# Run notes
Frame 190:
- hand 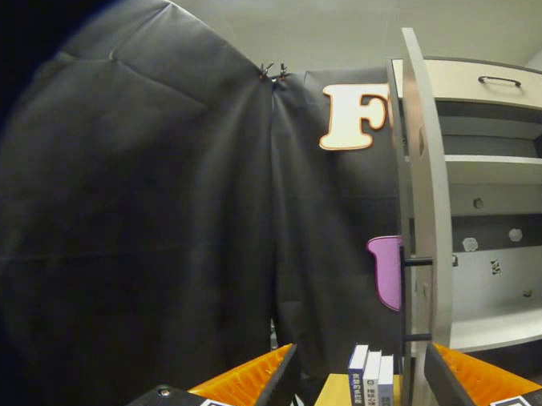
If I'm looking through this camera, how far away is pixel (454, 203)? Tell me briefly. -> Close to 58.4 centimeters.
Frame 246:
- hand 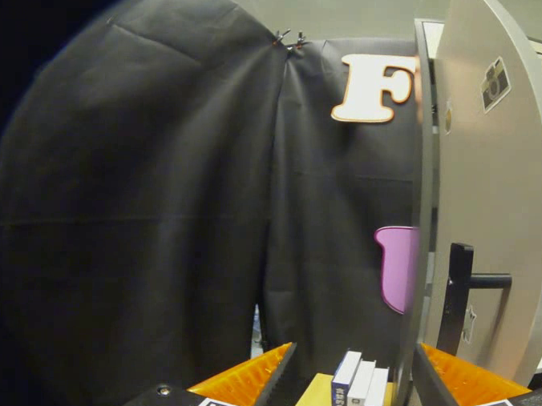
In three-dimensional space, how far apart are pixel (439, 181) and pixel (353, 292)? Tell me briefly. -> Approximately 52.4 centimeters.
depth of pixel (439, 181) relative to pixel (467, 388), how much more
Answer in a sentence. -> It's 23.1 centimeters deeper.
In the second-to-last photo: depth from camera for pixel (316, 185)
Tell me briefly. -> 86.1 centimeters or so.
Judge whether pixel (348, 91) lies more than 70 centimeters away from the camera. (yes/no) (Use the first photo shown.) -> Yes
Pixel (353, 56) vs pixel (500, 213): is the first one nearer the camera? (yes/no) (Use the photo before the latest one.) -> No
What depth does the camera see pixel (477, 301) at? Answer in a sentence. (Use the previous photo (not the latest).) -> I'd say 49.6 centimeters.
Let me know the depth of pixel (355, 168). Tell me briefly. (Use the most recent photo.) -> Depth: 69.4 centimeters.
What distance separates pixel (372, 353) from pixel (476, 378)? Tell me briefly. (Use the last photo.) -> Around 77.6 centimeters.
